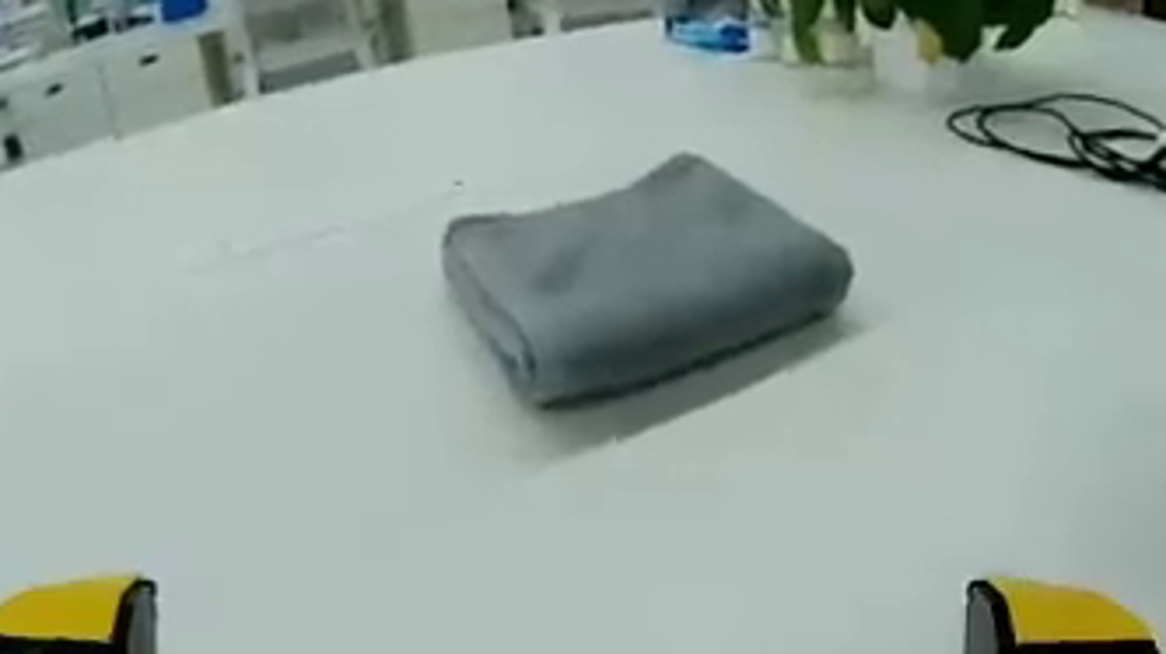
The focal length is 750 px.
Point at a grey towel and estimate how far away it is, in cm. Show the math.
Pixel: (635, 285)
Edge pixels: (475, 325), (812, 227)
Apparent span = √((812 − 475)² + (325 − 227)²) = 351 px
Actual span ≈ 18.8 cm
Distance from the camera = focal length × actual span / apparent span = 750 × 18.8 / 351 = 40.2 cm
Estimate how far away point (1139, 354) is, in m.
0.325
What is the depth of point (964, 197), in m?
0.519
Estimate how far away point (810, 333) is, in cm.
38.1
